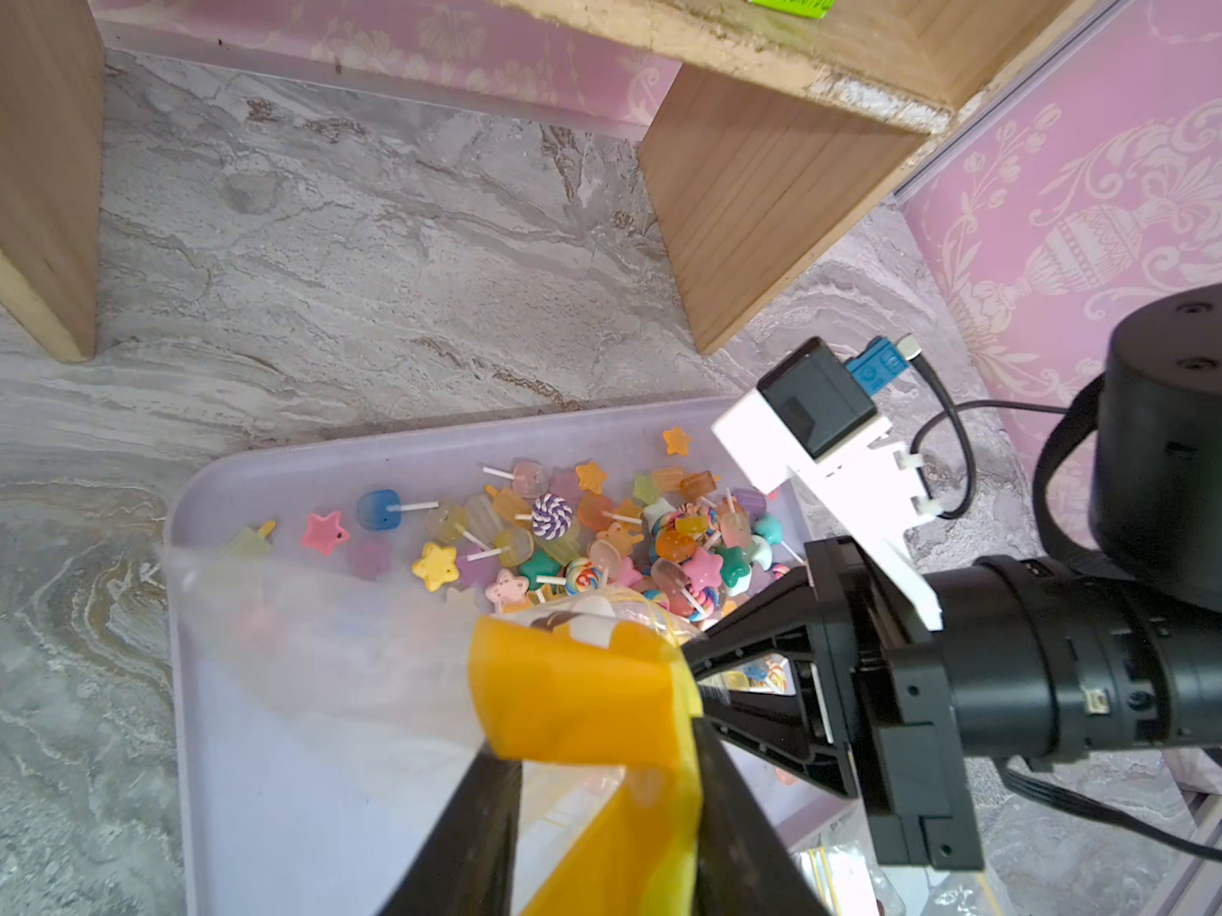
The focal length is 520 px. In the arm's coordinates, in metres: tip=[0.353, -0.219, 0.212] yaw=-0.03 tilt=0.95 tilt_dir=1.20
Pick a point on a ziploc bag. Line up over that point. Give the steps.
Ziploc bag: pixel (350, 662)
Where the gripper would land: (603, 743)
Error right in the picture ≈ -0.044 m
Error up in the picture ≈ 0.021 m
Picture right, in the arm's axes = (cos(yaw), sin(yaw)) = (cos(-0.03), sin(-0.03)) = (1.000, -0.030)
Picture up, in the arm's axes = (-sin(yaw), cos(yaw)) = (0.030, 1.000)
Move = error right × picture right + error up × picture up = -0.044 × (1.000, -0.030) + 0.021 × (0.030, 1.000) = (-0.043, 0.022) m
Target = tip + move = (0.353, -0.219) + (-0.043, 0.022) = (0.310, -0.197) m
Distance to move = √((-0.043)² + 0.022²) = 0.048 m
Lined up already (within 0.02 m)? 0.048 ≥ 0.02, so no
